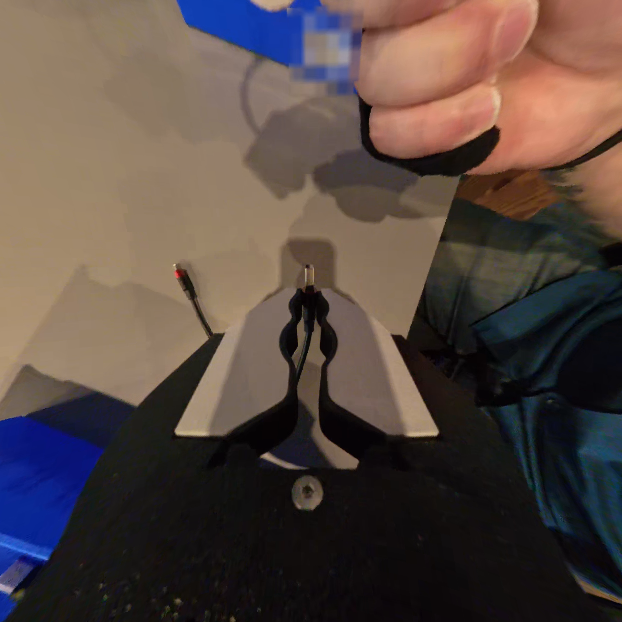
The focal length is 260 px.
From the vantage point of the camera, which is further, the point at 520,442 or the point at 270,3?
the point at 520,442

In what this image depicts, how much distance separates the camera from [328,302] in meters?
0.113

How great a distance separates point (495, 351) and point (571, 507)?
0.199 m

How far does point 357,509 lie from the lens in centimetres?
4.7

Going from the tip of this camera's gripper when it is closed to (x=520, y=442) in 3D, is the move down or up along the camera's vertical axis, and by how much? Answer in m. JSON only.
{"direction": "down", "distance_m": 0.186}

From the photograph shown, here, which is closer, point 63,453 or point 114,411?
point 63,453

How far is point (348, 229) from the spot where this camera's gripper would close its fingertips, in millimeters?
133

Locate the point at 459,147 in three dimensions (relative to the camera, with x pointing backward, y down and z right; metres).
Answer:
(-0.095, -0.060, 0.054)

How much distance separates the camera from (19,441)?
0.565 feet

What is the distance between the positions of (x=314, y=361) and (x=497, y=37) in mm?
210

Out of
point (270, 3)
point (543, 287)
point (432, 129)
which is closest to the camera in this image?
point (270, 3)

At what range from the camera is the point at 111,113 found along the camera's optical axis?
23.0 centimetres

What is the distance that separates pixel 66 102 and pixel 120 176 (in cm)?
7.7

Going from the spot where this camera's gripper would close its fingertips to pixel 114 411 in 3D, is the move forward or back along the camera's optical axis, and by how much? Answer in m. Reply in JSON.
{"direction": "forward", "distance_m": 0.069}

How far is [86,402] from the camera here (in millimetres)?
210

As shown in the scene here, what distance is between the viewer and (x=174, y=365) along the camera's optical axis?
22.1 centimetres

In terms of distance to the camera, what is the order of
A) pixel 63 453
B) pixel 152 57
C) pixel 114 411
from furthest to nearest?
pixel 152 57
pixel 114 411
pixel 63 453

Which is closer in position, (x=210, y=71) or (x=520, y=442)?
(x=210, y=71)

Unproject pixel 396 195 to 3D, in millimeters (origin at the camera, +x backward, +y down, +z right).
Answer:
(-260, -115, 85)

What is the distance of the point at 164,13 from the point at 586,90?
13.44 inches

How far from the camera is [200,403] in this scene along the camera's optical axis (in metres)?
0.070

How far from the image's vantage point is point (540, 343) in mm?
375

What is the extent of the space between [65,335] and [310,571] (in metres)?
0.264

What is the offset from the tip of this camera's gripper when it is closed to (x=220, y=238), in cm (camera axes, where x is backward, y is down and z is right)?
(-9.1, -5.5, -8.0)

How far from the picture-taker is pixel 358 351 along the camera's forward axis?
0.286 feet

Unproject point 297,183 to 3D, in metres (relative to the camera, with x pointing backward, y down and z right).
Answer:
(-0.248, -0.121, -0.013)

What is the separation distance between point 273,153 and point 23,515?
293 millimetres
